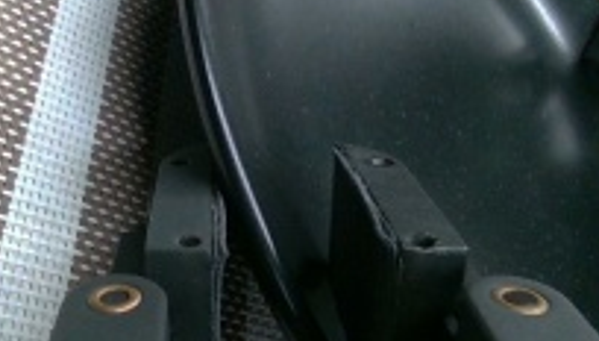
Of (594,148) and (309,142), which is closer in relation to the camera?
(309,142)

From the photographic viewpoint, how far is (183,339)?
0.073 m

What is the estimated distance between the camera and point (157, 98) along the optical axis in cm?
11.3

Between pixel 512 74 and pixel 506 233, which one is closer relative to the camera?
pixel 506 233

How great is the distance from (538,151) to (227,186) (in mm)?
155

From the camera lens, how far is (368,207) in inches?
3.36

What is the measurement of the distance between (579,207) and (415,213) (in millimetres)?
149

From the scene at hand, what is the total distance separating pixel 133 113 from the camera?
0.110 meters

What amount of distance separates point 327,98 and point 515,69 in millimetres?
100

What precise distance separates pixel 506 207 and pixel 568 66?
0.245ft

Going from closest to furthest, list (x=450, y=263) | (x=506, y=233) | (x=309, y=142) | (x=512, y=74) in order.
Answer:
(x=450, y=263) → (x=309, y=142) → (x=506, y=233) → (x=512, y=74)

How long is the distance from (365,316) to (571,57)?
18.2cm

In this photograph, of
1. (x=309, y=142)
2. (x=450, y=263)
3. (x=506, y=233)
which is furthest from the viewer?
(x=506, y=233)

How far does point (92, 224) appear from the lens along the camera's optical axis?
9.7 cm

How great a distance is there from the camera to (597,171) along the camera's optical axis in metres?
0.224

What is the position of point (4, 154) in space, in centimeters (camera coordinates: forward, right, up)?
(9.1, -4.4, 0.2)

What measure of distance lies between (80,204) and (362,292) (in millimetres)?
45

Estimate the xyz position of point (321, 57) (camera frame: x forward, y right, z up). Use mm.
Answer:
(156, 5, 27)

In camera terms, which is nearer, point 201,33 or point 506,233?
point 201,33

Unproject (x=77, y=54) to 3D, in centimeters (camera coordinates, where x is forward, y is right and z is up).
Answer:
(10.6, -3.8, 2.0)

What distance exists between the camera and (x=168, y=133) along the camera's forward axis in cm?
10.8

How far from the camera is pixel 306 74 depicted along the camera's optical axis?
14.5cm

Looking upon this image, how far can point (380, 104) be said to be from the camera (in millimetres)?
169
